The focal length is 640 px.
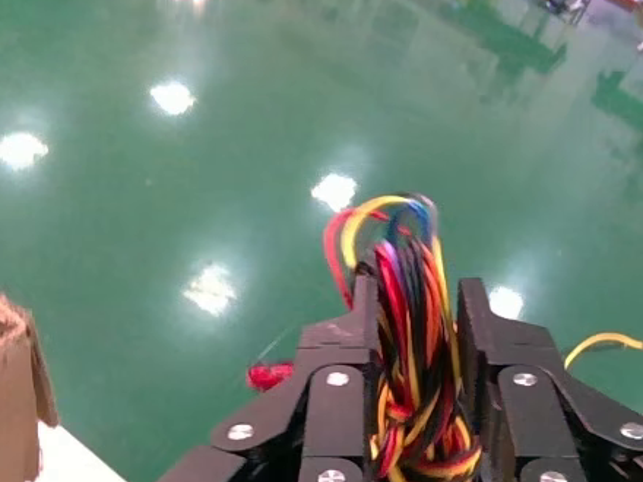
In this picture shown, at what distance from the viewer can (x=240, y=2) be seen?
3283 mm

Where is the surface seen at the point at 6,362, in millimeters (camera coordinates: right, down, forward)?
(-162, 64, 340)

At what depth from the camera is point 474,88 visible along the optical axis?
129.94 inches

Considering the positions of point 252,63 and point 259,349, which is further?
point 252,63

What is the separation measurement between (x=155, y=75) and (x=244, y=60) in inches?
18.24

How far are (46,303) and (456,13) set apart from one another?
354.8 centimetres

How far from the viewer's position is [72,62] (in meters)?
2.33

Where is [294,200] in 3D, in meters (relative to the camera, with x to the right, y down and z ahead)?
(-0.082, -0.126, 2.084)

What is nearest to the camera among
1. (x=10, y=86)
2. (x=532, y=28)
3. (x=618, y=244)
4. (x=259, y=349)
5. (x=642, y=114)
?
(x=259, y=349)

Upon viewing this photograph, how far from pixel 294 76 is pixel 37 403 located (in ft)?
8.22

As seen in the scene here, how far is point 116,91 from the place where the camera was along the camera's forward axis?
2272 mm

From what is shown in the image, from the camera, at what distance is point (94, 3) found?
275.3 centimetres

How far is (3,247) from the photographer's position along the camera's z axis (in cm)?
159.5

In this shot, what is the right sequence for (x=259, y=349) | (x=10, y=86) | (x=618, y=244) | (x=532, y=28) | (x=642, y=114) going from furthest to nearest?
(x=532, y=28)
(x=642, y=114)
(x=618, y=244)
(x=10, y=86)
(x=259, y=349)

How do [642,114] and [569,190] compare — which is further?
[642,114]

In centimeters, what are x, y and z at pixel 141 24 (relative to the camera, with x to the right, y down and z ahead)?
(-72.4, -87.6, 273.0)

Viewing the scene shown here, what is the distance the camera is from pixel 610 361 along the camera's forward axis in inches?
75.72

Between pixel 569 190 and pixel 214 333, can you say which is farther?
pixel 569 190

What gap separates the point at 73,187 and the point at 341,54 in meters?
1.69

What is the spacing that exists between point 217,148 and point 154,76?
1.531 feet

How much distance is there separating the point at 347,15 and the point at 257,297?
2.38 metres

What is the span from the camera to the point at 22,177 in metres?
1.81

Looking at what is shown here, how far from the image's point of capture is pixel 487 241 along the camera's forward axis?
2261 mm
